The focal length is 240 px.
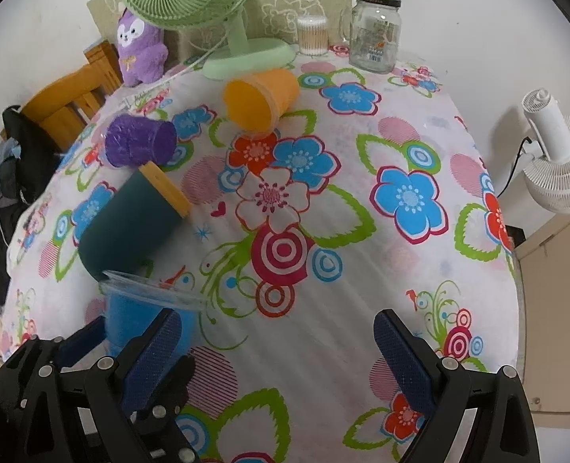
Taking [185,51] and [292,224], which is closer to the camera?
[292,224]

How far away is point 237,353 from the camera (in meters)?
0.163

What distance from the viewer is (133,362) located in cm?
6.4

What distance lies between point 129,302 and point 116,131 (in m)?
0.208

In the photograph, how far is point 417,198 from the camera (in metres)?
0.210

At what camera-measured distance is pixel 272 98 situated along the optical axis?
213 millimetres

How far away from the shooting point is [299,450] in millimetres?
123

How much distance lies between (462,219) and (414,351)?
0.603 ft

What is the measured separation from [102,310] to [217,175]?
0.610 feet

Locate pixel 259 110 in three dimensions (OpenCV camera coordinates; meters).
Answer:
(-0.026, -0.126, 0.231)

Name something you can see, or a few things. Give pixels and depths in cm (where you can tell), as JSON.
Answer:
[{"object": "purple cup", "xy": [138, 140], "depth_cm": 22.1}, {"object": "dark teal cup", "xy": [129, 230], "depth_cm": 16.9}, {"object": "glass jar", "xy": [374, 31]}, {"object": "purple plush toy", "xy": [140, 47]}, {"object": "orange cup", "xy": [259, 99], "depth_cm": 21.6}, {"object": "floral tablecloth", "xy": [358, 249], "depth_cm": 19.2}]

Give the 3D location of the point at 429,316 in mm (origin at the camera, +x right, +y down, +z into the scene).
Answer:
(114, 66, 160)

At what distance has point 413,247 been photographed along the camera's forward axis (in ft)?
0.616

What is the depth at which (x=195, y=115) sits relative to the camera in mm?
304

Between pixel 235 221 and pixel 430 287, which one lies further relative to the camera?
pixel 235 221

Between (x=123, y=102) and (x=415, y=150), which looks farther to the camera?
(x=123, y=102)

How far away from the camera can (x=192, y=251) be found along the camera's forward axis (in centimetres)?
20.5

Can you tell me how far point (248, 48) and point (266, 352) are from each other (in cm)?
46.9
